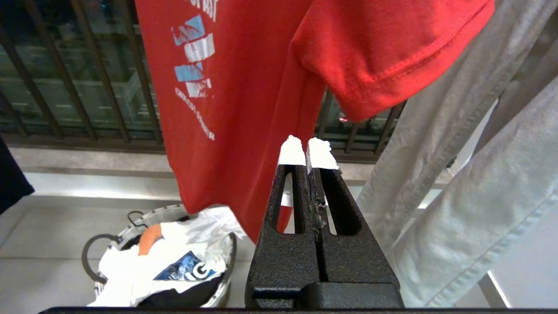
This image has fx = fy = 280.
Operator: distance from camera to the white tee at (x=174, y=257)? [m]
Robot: 0.807 meters
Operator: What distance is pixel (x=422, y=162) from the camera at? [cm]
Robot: 50.5 centimeters
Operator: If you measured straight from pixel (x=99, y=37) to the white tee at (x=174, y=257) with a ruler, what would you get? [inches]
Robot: 29.9 inches
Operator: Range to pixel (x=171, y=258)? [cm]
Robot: 80.5 centimeters
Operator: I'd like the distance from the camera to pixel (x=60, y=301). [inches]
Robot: 40.0 inches
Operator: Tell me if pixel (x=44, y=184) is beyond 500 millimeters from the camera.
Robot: Yep
